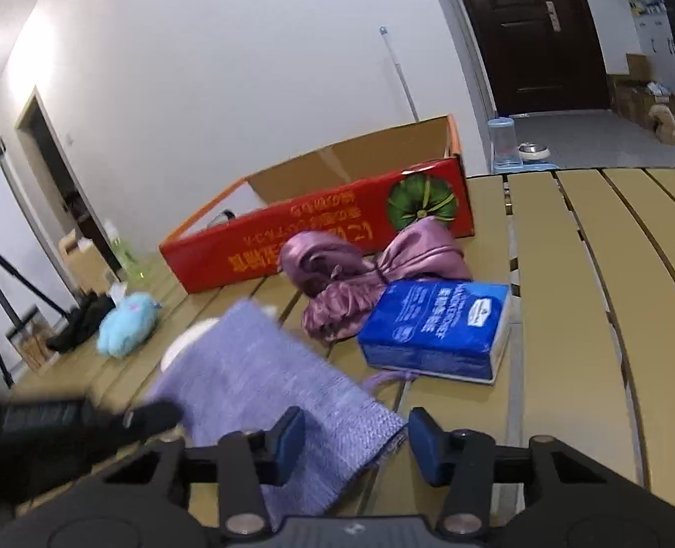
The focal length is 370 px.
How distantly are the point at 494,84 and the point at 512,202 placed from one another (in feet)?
11.711

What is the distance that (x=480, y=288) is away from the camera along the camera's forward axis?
0.188m

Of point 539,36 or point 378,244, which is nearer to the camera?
point 378,244

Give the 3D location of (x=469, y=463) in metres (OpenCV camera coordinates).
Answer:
(0.031, 0.043, 0.073)

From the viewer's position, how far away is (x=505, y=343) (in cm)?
17.7

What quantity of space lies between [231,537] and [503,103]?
3.938 meters

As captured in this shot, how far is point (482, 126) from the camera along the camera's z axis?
1402mm

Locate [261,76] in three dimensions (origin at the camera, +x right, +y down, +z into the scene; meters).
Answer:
(-0.356, -0.929, 1.528)

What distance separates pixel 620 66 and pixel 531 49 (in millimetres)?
906

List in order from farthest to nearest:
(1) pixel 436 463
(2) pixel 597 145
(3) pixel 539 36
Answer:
(3) pixel 539 36, (2) pixel 597 145, (1) pixel 436 463

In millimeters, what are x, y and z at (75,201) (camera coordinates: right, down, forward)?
(-2661, -839, 3050)

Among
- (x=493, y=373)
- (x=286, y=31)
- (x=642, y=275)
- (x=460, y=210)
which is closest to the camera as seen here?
(x=493, y=373)

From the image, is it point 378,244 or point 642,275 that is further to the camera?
point 378,244

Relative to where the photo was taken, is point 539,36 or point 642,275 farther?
point 539,36

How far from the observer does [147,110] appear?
1.859 m

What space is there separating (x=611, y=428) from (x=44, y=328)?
74.6 cm

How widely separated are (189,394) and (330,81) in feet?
5.068

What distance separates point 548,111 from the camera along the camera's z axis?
9.748 ft

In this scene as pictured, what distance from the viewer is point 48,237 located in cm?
292.4

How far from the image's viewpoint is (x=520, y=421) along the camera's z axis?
14.1cm

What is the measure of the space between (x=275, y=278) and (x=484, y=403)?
24.8 cm

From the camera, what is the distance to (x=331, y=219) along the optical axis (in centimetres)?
31.4

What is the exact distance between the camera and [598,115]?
2.627 meters
